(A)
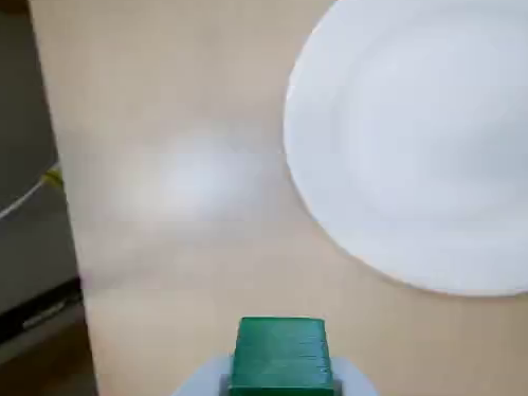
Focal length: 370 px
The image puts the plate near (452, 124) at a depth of 21 centimetres.
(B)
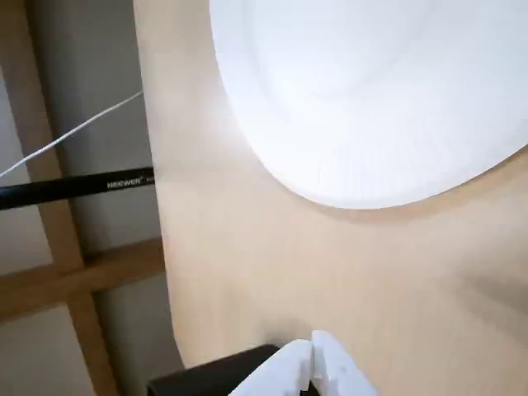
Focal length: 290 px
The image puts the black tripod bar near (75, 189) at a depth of 39 centimetres.
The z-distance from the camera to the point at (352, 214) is 13 centimetres.
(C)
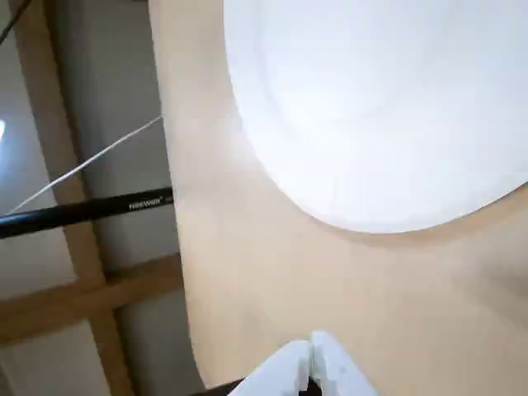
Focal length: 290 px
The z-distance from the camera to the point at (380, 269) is 13 centimetres.
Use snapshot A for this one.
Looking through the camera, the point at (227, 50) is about 25 centimetres away.
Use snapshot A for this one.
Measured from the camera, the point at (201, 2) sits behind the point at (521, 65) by 6 centimetres.
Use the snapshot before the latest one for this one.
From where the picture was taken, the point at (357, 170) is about 12 centimetres away.
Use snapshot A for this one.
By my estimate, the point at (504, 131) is 20 centimetres from the camera.
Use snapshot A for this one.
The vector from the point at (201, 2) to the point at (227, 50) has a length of 4 centimetres.
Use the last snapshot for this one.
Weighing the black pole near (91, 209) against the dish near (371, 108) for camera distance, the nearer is the dish.
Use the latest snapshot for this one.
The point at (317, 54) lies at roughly 14 centimetres from the camera.
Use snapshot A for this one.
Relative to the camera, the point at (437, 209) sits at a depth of 22 centimetres.
